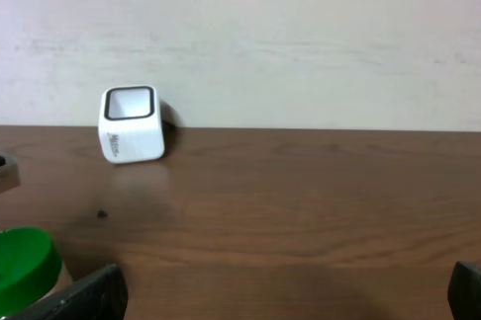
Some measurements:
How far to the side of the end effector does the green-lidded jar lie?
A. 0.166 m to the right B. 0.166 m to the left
B
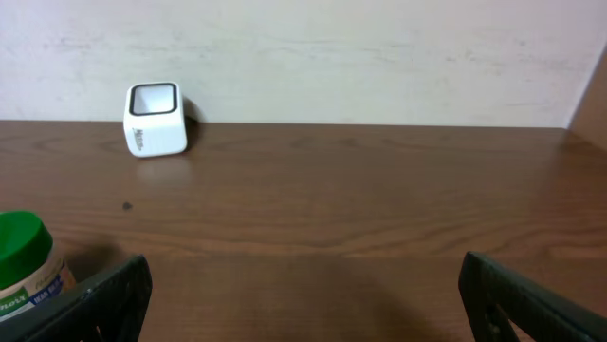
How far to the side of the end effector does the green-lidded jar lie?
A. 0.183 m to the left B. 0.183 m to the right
A
